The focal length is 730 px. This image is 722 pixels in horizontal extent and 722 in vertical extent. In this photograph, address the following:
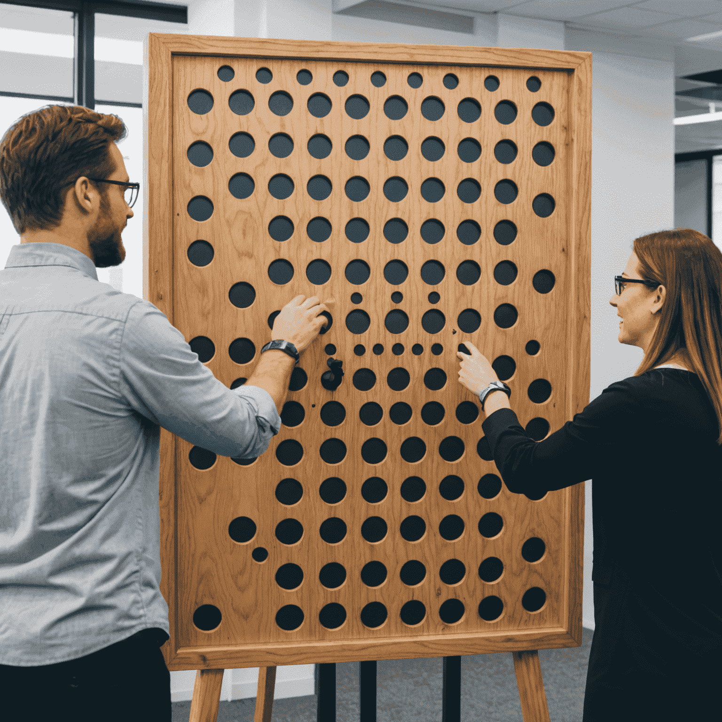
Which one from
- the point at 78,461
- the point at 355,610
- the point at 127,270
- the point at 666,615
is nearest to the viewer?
the point at 78,461

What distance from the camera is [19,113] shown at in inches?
125

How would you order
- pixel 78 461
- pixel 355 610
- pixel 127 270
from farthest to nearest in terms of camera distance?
1. pixel 127 270
2. pixel 355 610
3. pixel 78 461

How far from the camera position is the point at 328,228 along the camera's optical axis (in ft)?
5.32

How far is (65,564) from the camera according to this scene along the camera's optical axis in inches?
42.0

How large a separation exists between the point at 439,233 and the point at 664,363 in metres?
0.57

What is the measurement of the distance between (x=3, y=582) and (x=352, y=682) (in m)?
2.76

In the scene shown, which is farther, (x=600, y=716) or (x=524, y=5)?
(x=524, y=5)

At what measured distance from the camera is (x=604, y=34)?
4227 mm

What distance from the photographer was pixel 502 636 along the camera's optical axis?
1.66 m

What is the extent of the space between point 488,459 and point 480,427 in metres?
0.07

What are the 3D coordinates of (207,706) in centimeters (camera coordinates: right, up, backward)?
(-32, -73, -154)

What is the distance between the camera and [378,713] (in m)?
3.18

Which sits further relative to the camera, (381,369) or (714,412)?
(381,369)

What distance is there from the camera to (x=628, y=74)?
4.33 m

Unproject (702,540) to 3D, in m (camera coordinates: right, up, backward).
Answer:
(0.62, -0.32, -1.32)

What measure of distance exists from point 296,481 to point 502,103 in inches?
38.6

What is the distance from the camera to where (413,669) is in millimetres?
3654

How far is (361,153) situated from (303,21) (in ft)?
6.58

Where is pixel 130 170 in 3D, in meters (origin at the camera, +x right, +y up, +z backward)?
(-1.02, 0.84, -3.24)

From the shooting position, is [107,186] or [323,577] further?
[323,577]

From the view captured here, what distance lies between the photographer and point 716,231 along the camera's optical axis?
693 cm

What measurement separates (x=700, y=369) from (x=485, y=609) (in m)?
0.74
